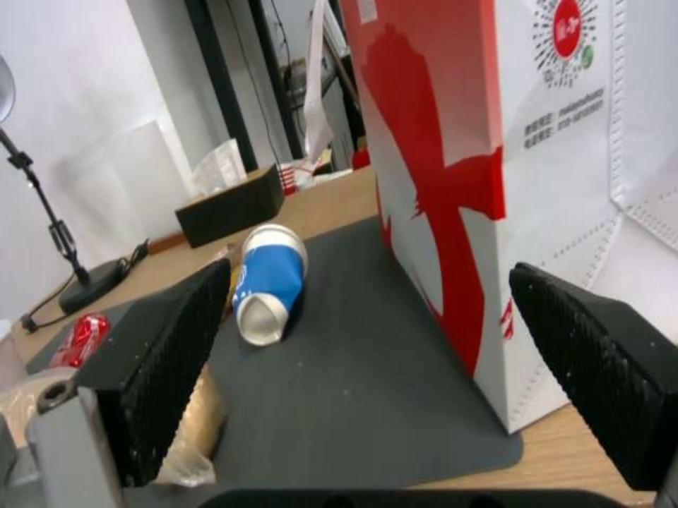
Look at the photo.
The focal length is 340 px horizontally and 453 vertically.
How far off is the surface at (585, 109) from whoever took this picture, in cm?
17.5 centimetres
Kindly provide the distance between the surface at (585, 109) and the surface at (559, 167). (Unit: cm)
2.5 centimetres
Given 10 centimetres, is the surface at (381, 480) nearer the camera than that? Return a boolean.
false
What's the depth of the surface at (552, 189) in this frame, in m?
0.182 metres
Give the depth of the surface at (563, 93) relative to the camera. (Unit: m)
0.169 metres
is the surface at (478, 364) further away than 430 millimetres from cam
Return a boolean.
false
